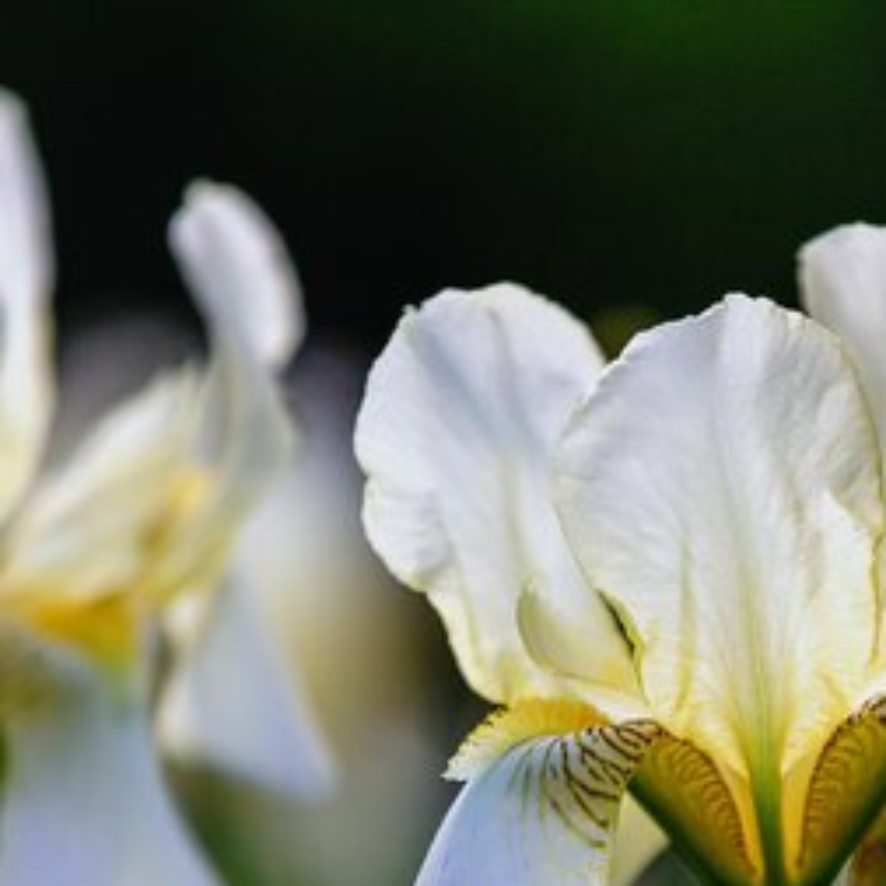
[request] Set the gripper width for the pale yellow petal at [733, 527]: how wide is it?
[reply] 1.1 inches wide.
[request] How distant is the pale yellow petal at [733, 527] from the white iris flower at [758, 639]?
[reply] approx 0.5 inches
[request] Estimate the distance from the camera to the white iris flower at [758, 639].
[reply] Around 19.8 inches.
